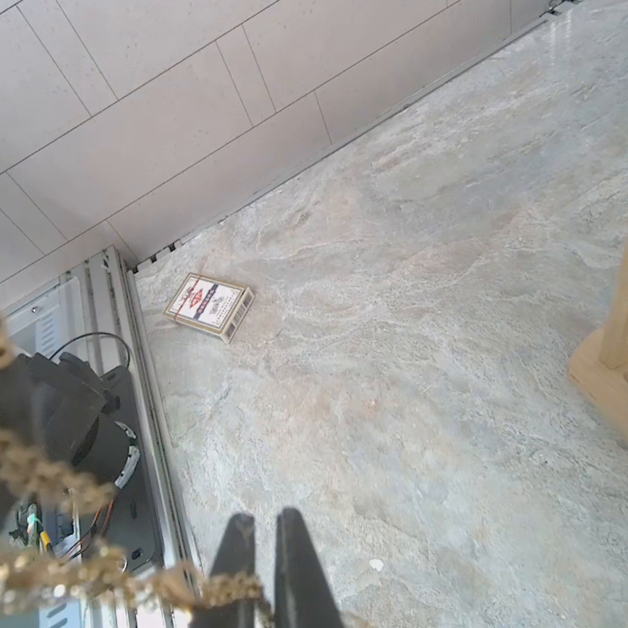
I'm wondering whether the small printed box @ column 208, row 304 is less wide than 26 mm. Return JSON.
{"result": false}
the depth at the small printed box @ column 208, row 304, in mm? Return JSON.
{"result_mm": 549}
